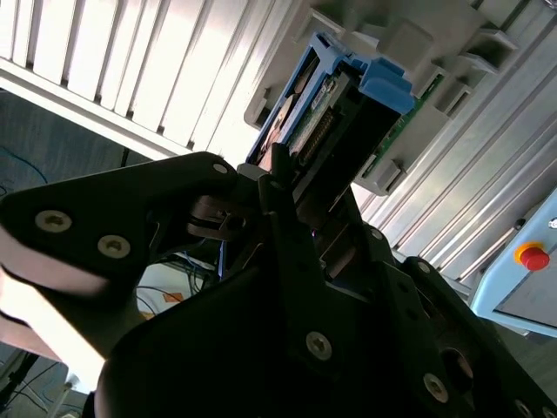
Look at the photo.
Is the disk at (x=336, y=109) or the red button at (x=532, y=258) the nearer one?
the disk
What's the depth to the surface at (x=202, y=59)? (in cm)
37.9 cm
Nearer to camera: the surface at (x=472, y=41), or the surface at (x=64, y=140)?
the surface at (x=472, y=41)
